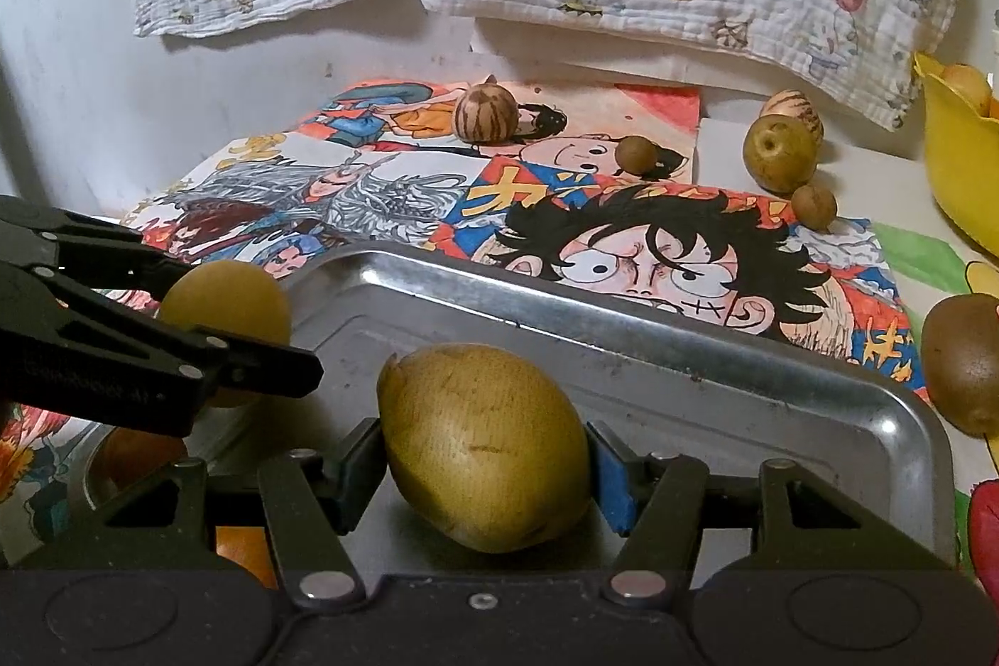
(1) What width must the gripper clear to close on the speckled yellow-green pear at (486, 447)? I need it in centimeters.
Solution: 4.8 centimeters
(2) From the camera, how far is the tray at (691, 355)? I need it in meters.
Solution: 0.199 meters
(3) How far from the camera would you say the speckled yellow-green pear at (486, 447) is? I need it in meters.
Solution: 0.112 meters
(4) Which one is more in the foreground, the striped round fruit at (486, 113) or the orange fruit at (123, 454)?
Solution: the orange fruit
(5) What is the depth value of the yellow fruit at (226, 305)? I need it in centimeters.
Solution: 17.8 centimeters
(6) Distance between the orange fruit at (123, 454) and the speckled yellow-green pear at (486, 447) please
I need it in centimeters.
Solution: 14.5 centimeters
